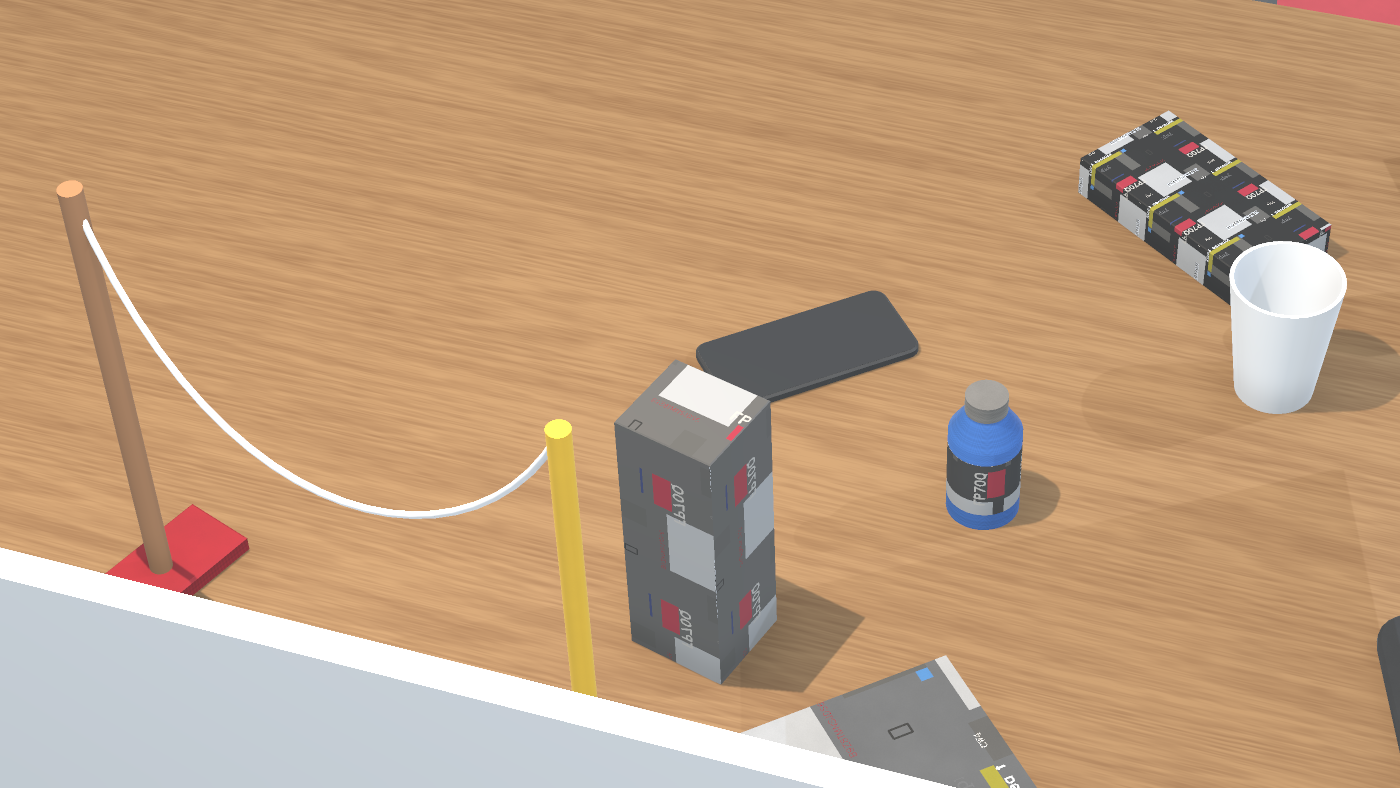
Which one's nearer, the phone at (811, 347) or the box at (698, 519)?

The box.

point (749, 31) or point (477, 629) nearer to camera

Point (477, 629).

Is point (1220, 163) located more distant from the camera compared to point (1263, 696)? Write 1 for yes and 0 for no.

1

